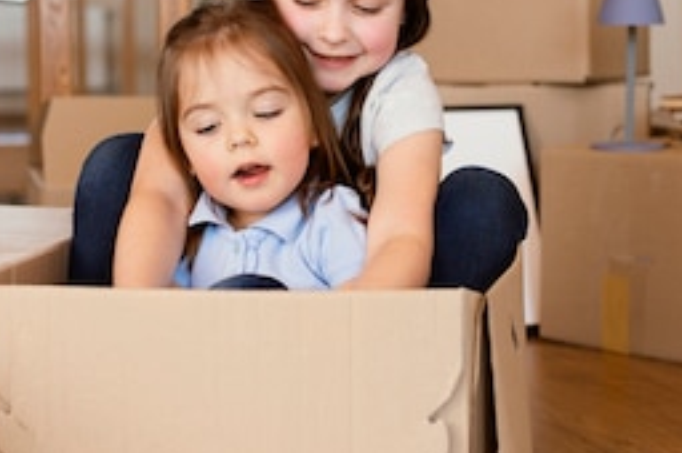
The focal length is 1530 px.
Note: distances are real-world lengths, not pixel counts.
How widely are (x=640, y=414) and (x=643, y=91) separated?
896 mm

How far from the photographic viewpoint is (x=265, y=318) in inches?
43.6

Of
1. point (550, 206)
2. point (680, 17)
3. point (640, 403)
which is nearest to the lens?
point (640, 403)

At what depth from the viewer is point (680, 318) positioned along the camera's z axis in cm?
223

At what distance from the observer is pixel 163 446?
113cm

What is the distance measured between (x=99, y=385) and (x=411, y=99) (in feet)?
1.52

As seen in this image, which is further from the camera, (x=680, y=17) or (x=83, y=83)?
(x=83, y=83)

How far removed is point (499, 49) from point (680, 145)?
0.34 metres

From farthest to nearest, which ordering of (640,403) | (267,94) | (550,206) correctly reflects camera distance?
(550,206) → (640,403) → (267,94)

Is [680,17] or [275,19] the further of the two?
[680,17]

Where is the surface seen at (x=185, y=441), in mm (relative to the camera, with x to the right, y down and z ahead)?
(-114, 157, 1131)

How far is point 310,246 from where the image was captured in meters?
1.47

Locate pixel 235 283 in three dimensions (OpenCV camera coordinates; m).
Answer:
(-0.10, 0.05, 1.41)

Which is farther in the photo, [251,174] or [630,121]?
[630,121]

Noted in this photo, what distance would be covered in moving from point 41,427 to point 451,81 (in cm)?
152

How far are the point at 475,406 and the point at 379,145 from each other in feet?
1.16

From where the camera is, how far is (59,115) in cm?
260

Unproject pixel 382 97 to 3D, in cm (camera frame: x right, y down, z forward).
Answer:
(4, -12, 147)

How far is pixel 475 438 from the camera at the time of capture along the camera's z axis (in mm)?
1183

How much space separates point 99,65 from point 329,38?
677 centimetres

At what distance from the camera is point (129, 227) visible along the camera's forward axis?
1.44 metres

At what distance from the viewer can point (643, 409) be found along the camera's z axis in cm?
194

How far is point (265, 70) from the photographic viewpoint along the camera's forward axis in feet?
4.59
